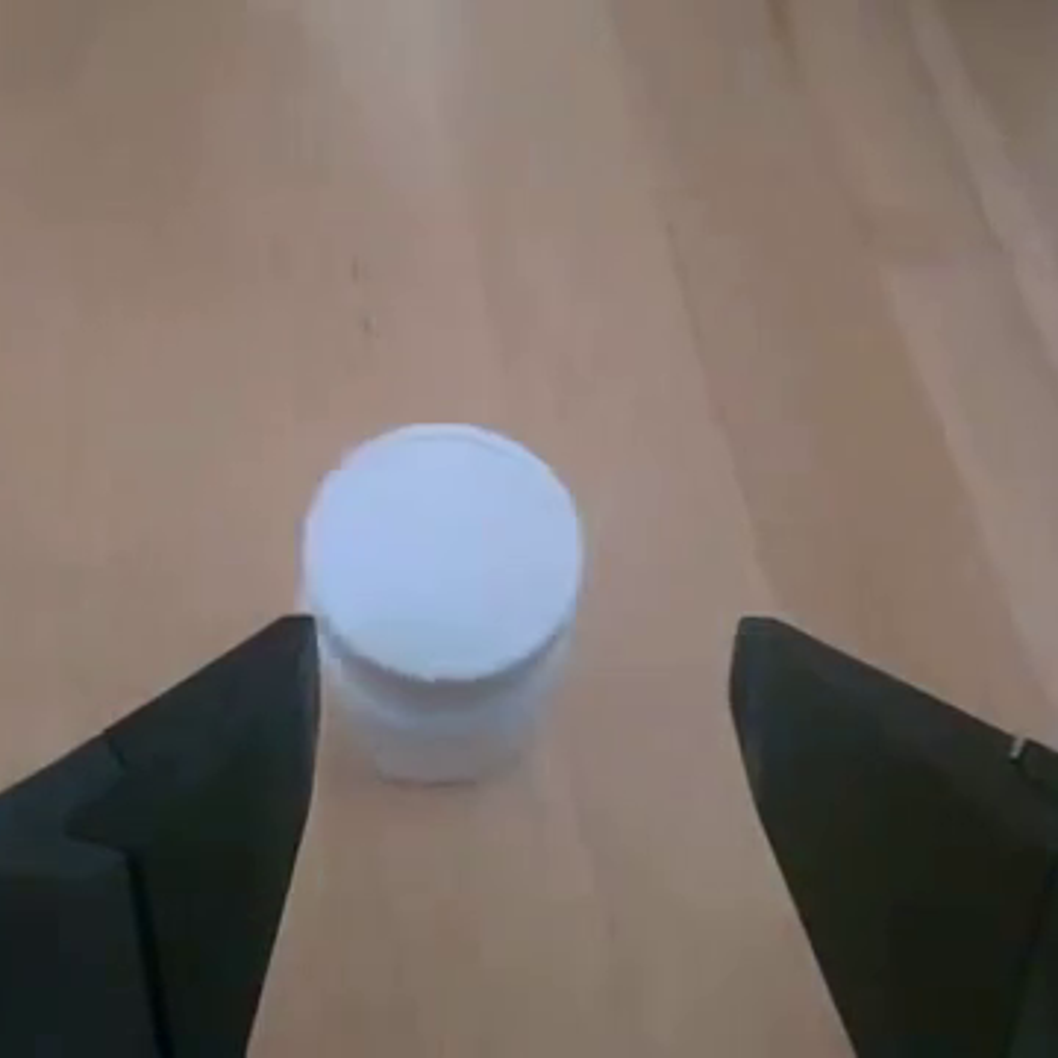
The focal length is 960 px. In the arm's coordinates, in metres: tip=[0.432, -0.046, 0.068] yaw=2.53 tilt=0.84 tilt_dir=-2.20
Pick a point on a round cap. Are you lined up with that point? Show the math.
Round cap: at (445, 548)
Where the gripper would land if lowered vertically: (480, 818)
Gap right in the picture ~ -0.009 m
Gap up in the picture ~ 0.019 m
Picture right, in the arm's axes = (cos(yaw), sin(yaw)) = (cos(2.53), sin(2.53)) = (-0.819, 0.574)
Picture up, in the arm's axes = (-sin(yaw), cos(yaw)) = (-0.574, -0.819)
Move = gap right * picture right + gap up * picture up = -0.009 * (-0.819, 0.574) + 0.019 * (-0.574, -0.819) = (-0.004, -0.021) m
Goal = tip + move = (0.432, -0.046) + (-0.004, -0.021) = (0.428, -0.067) m
Length of the move = sqrt((-0.004)**2 + (-0.021)**2) = 0.021 m
Lined up (within 0.02 m)? 0.021 >= 0.02, so no
